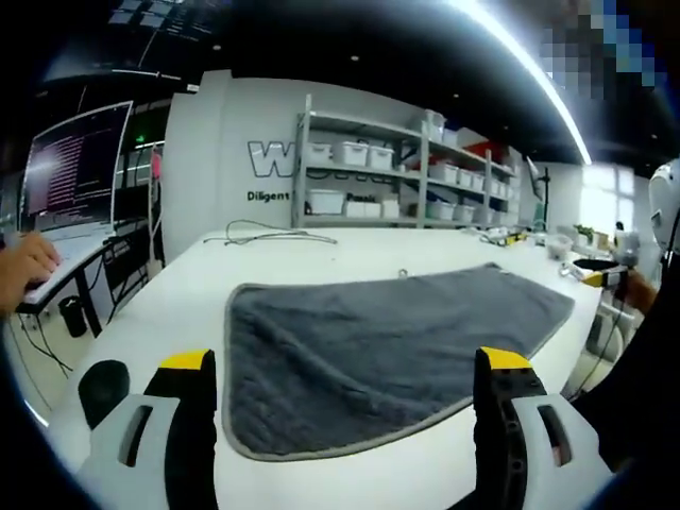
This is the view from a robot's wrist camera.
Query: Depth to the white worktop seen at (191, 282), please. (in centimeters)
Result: 40.6 centimeters
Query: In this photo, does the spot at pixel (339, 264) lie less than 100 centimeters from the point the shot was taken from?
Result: yes
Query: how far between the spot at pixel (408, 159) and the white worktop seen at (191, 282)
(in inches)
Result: 133.3 inches
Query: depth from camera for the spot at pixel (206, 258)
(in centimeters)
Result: 57.7 centimeters
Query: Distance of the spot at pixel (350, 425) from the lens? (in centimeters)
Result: 14.8 centimeters
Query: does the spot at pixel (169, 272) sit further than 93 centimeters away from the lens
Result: no
